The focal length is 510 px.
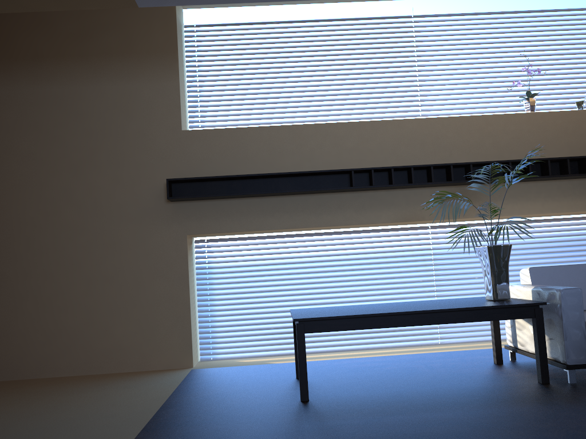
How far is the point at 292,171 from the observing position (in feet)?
18.0

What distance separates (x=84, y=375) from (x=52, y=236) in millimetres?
1495

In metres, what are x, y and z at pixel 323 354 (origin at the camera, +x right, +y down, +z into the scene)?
(0.34, 1.35, 5.64)

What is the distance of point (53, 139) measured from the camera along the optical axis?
543 cm

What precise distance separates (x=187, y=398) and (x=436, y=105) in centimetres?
425

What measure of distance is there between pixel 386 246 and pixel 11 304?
409 cm

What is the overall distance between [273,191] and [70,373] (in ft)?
9.29

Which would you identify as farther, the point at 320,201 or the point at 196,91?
the point at 196,91

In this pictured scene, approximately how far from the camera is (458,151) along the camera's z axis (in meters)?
5.58

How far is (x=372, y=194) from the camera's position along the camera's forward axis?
5514 millimetres

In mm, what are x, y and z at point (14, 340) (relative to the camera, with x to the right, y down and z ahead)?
(-2897, 1124, 5269)

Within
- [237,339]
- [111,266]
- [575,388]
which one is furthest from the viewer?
[237,339]

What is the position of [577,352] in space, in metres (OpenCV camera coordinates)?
(2.09, 0.88, 3.72)

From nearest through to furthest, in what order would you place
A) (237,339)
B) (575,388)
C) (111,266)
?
(575,388), (111,266), (237,339)

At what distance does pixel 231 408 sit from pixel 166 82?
3590mm

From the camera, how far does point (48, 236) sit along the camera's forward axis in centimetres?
536

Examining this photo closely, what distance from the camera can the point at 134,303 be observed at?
17.5 ft

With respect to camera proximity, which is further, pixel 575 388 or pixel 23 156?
pixel 23 156

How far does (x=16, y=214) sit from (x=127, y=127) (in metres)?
1.49

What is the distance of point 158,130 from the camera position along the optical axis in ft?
18.0

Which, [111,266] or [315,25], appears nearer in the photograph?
[111,266]

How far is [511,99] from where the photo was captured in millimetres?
6028

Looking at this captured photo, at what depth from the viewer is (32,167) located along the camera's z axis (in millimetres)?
5405
